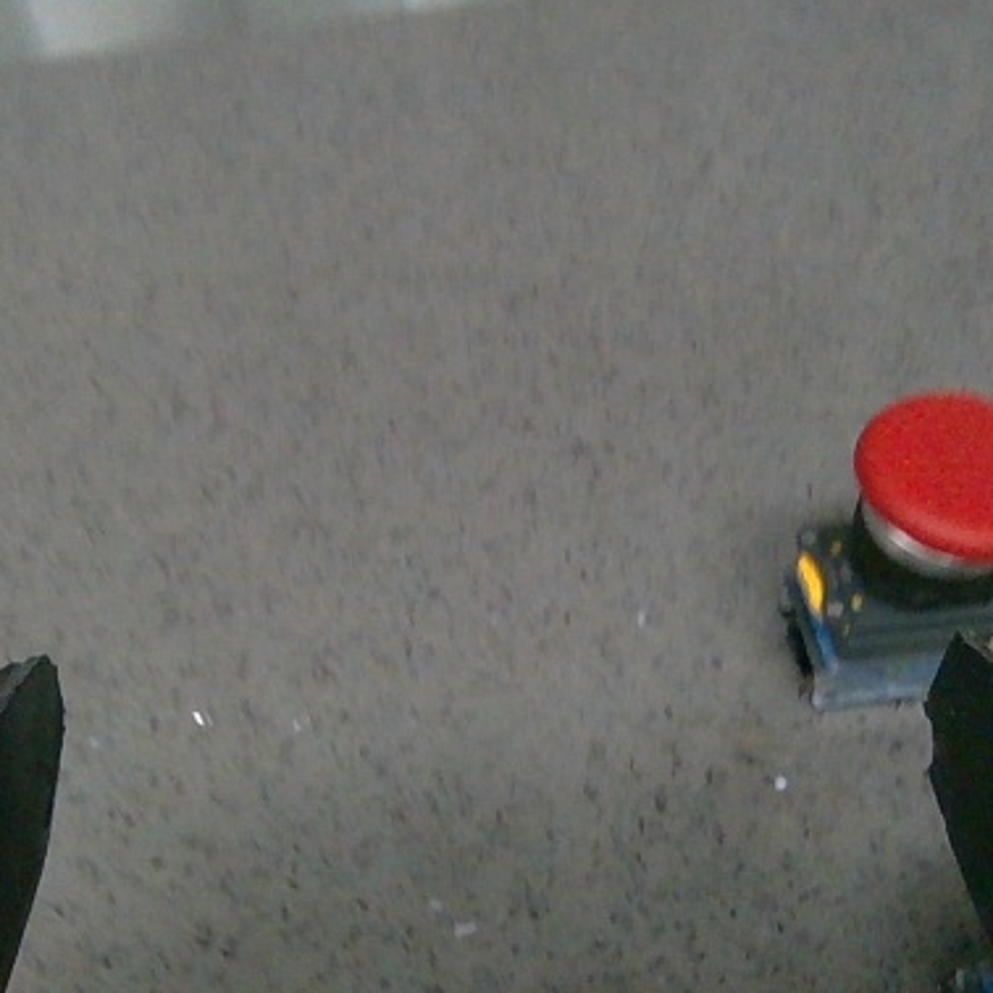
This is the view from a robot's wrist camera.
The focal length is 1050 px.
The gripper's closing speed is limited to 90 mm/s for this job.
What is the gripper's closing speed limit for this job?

The gripper's closing speed is limited to 90 mm/s.

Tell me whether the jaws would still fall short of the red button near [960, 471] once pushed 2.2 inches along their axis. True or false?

true

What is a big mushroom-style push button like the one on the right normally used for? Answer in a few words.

Emergency stopping of a machine

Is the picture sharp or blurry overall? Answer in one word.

Blurry

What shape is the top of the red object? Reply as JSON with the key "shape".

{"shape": "round"}

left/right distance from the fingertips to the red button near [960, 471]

right 3.9 inches

